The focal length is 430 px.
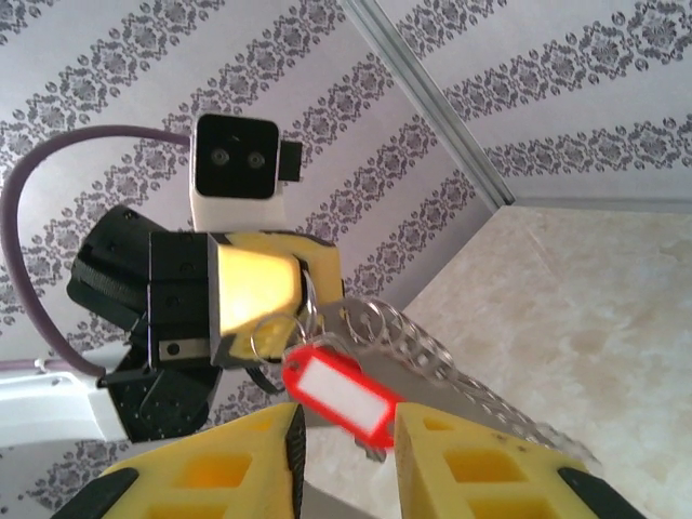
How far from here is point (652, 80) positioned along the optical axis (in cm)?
45.2

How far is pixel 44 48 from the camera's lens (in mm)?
600

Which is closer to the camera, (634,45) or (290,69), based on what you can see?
(634,45)

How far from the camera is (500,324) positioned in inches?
22.66

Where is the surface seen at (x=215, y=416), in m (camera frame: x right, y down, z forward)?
(-0.234, 0.274, 0.760)

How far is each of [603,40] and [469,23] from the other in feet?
0.627

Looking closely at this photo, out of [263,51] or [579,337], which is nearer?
[579,337]

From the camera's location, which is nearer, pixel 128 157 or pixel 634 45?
pixel 634 45

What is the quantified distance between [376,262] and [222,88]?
0.401 metres

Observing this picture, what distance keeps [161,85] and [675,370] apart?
741mm

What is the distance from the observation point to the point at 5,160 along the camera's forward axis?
0.609m

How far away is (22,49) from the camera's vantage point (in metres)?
0.593

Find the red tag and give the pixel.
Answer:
(335, 391)

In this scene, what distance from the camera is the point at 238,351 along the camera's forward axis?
0.173 metres

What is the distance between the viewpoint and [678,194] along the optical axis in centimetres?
53.2

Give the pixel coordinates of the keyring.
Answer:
(476, 395)

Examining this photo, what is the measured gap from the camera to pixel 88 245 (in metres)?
0.255

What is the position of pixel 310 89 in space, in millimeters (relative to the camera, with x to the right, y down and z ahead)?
(-60, -297, 721)

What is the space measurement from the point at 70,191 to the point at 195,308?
1.856ft
